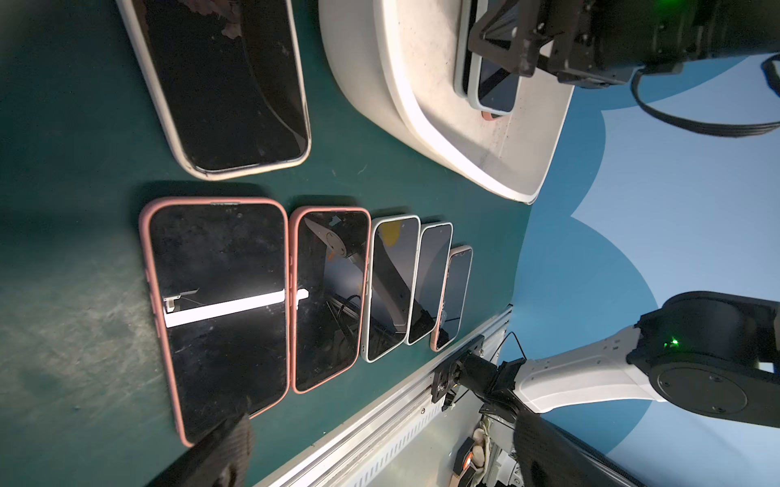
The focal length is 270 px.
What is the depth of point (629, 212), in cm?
59.0
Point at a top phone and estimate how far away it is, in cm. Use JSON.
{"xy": [217, 56], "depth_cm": 13.2}
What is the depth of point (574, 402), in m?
0.360
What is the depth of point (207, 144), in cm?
13.7
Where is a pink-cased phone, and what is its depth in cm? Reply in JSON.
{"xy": [183, 200], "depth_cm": 13.7}
